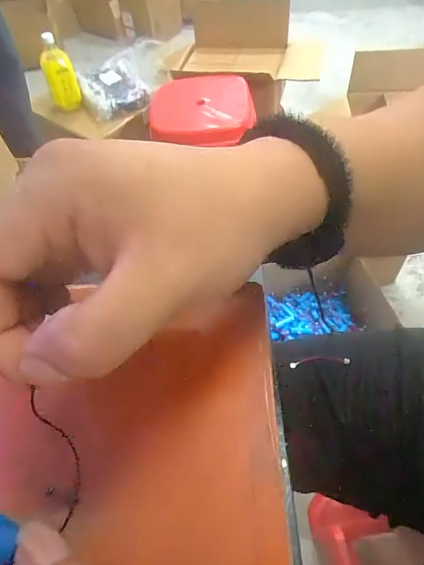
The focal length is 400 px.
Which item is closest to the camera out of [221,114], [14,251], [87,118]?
[14,251]

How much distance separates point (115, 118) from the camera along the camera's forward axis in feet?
3.670

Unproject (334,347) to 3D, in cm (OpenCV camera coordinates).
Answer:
(12.5, 6.6, 41.0)

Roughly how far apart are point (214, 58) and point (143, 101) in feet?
1.088

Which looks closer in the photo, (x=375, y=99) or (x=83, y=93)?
(x=83, y=93)

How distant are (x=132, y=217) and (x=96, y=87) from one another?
1.222 meters

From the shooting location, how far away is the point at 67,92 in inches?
43.71

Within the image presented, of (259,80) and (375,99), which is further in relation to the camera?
(375,99)

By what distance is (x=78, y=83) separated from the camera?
44.45 inches

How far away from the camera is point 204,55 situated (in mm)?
1298

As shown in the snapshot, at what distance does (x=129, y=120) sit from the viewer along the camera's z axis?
108.7cm

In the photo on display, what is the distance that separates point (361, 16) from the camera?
2.191 meters

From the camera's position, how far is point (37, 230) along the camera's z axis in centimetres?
11.8

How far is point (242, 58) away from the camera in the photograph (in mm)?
1291

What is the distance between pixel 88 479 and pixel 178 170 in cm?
13.4

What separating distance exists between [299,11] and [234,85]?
58.98 inches

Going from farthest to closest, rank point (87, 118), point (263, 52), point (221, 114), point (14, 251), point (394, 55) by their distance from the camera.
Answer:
1. point (394, 55)
2. point (263, 52)
3. point (87, 118)
4. point (221, 114)
5. point (14, 251)

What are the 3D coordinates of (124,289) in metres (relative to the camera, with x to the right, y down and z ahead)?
(-0.025, 0.002, 0.116)

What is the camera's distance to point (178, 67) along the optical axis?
1305mm

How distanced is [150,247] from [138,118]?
1.084 meters

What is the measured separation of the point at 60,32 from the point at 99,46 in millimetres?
206

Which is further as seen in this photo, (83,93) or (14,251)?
(83,93)

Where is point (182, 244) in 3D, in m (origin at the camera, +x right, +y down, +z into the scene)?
(-0.009, -0.012, 0.124)
